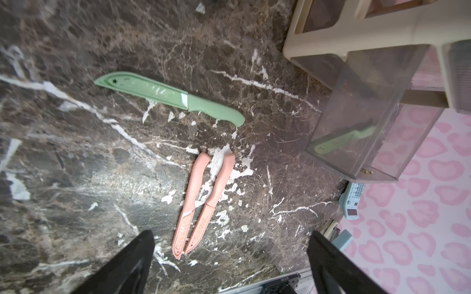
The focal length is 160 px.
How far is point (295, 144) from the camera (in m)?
0.333
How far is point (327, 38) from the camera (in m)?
0.180
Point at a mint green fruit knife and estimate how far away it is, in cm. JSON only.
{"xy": [125, 82], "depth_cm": 15.8}
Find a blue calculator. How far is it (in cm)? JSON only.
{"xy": [349, 200], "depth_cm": 53.6}
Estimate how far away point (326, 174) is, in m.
0.446
